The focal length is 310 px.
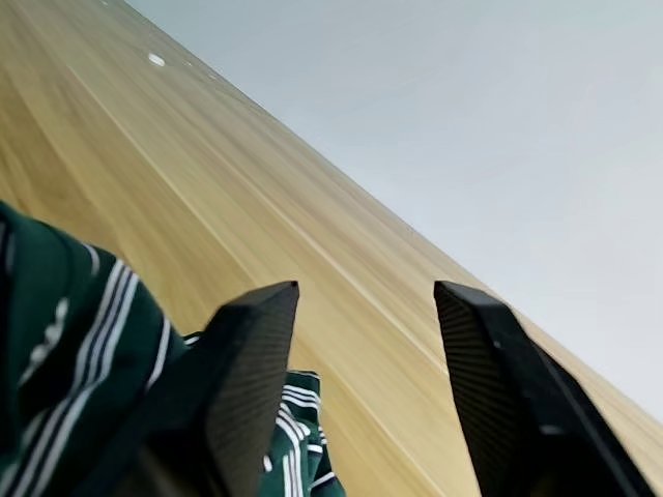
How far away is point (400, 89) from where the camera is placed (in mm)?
598

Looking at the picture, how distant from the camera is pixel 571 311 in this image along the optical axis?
1.898 feet

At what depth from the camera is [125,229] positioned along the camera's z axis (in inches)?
8.95

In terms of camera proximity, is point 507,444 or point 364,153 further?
point 364,153

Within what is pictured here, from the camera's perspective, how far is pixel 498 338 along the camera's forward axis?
0.216ft

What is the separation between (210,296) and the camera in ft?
0.744

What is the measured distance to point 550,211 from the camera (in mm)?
552

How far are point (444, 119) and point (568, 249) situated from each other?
0.320 m

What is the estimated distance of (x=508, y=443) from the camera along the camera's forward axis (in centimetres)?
6.2

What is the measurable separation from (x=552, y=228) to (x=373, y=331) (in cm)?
44.7

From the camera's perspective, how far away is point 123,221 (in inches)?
9.14

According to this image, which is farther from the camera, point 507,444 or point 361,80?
point 361,80

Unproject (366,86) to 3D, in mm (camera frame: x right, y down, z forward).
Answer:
(60, -350, 617)

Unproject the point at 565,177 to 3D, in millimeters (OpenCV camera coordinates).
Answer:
(389, -149, 534)

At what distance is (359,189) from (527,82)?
339 millimetres

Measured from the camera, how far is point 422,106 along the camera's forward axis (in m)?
0.593

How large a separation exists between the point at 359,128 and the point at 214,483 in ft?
2.204

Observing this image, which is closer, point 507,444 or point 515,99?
point 507,444

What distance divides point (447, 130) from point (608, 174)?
0.270 meters

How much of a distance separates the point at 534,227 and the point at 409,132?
289 mm

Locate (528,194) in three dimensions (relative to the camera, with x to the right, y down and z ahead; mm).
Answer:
(343, -126, 559)
